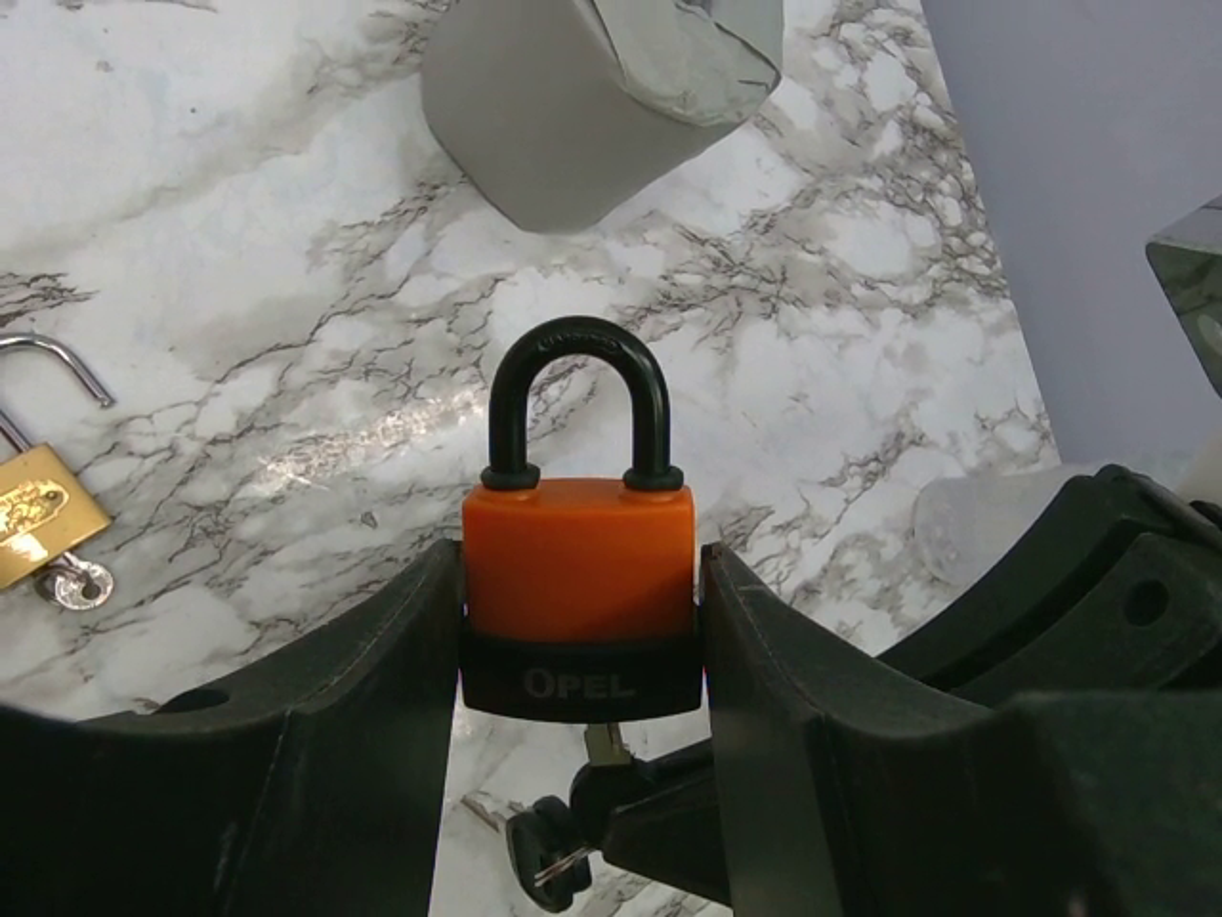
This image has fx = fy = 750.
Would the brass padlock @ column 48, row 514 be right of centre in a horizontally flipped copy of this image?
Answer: yes
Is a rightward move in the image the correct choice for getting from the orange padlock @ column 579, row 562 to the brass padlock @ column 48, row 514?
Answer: no
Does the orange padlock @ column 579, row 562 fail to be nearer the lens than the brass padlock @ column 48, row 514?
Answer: no
